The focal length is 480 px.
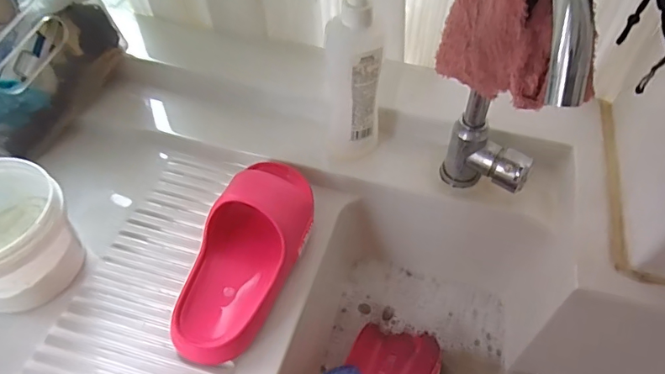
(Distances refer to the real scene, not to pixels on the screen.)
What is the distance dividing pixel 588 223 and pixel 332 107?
313mm

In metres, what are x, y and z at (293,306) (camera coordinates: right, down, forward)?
(-0.038, 0.123, 0.490)

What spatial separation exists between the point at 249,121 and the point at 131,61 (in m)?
0.212

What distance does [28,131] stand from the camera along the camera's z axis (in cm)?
59.5

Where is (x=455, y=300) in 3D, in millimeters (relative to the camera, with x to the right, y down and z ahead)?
(166, 152, 625)

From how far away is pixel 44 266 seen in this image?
1.506 ft

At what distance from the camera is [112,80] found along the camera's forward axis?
2.188ft

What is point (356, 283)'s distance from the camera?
0.634 metres

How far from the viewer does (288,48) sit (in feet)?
2.350

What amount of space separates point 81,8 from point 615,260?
655 millimetres

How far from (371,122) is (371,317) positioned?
0.822 ft

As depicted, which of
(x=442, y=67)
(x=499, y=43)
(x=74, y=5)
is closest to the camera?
(x=499, y=43)

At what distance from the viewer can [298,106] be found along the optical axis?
78.3 centimetres

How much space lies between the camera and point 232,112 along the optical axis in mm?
822

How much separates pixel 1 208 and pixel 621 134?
0.687 meters

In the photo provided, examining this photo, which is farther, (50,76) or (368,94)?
(50,76)

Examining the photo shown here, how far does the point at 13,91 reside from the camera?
55.7 centimetres

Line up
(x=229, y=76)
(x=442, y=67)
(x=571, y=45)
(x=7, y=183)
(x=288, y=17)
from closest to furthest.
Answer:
(x=571, y=45)
(x=442, y=67)
(x=7, y=183)
(x=288, y=17)
(x=229, y=76)

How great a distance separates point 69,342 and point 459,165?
0.451 metres

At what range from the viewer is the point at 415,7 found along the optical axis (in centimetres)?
65.4

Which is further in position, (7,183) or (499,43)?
(7,183)

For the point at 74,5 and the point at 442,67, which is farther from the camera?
the point at 74,5

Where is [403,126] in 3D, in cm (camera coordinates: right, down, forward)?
(9.4, -7.8, 62.0)
